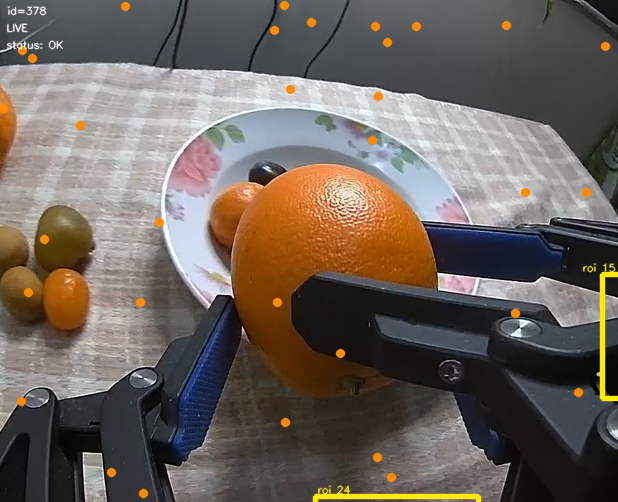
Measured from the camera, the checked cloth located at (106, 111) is 25.2 centimeters away.
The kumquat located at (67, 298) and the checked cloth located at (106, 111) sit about 17.0 centimeters from each other.
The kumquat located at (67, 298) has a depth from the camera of 14.8 centimeters.
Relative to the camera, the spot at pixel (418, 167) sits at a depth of 24.9 centimeters.
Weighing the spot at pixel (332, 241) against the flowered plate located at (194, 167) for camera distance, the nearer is the spot at pixel (332, 241).
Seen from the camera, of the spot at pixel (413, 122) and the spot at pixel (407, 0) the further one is the spot at pixel (407, 0).
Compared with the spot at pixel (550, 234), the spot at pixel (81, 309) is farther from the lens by 3.8 centimeters.
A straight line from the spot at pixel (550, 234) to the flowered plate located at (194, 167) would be 17.5 centimeters long.
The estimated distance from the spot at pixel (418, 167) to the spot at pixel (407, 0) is 31.1 centimeters.
